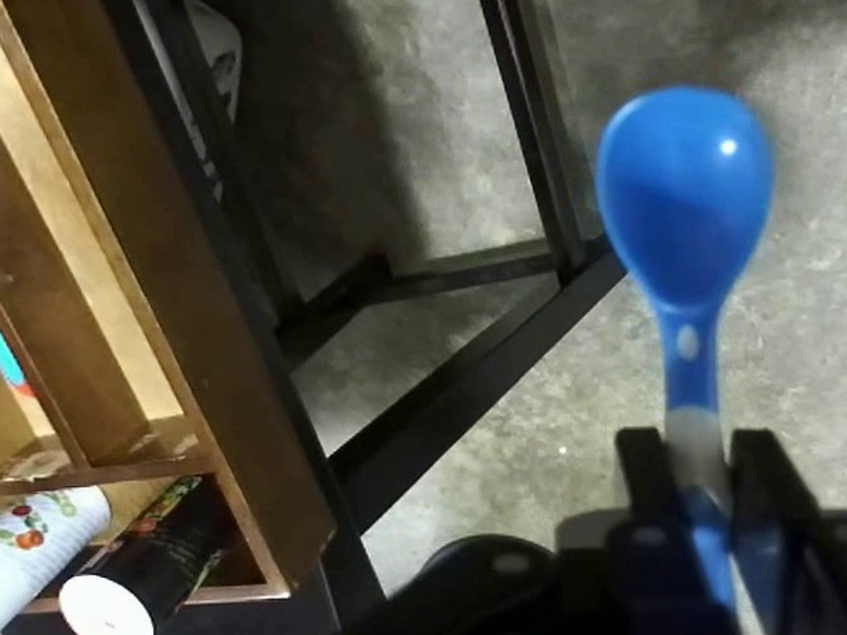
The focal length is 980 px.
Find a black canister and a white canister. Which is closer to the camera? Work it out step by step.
Black canister: pixel (155, 566), depth ≈ 40.9 cm
White canister: pixel (8, 566), depth ≈ 45.0 cm
Depths: 40.9 < 45.0
Closer: black canister
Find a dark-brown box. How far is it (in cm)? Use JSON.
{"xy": [127, 193], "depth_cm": 38.3}
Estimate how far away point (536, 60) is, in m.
0.81
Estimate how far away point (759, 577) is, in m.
0.15
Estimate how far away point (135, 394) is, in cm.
46.1
